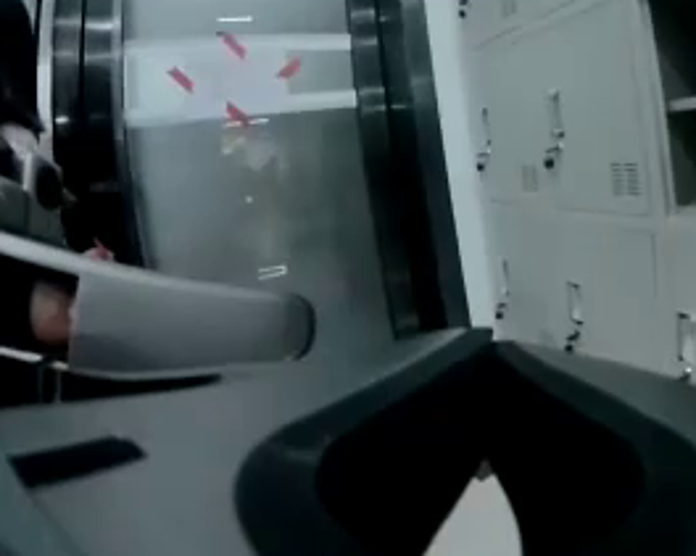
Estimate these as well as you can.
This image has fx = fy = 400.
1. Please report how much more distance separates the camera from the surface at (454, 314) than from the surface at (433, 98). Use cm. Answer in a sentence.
The surface at (454, 314) is farther from the camera than the surface at (433, 98) by 16.7 centimeters.
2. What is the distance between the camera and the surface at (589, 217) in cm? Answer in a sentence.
The estimated depth of the surface at (589, 217) from the camera is 72.4 centimeters.
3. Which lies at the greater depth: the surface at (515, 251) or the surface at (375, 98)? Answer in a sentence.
Between the surface at (515, 251) and the surface at (375, 98), the more distant from the lens is the surface at (375, 98).
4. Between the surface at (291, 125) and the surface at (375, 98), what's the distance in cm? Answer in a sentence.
The distance of the surface at (291, 125) from the surface at (375, 98) is about 27.8 centimeters.
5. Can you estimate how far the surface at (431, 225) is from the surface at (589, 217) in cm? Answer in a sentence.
The actual distance between the surface at (589, 217) and the surface at (431, 225) is close to 47.1 centimeters.
